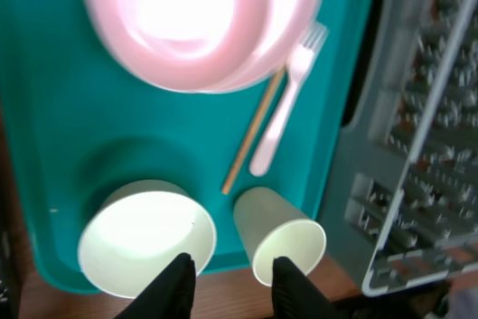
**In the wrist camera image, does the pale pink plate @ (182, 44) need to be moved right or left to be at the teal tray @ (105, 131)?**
left

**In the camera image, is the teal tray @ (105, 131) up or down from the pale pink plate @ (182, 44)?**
down

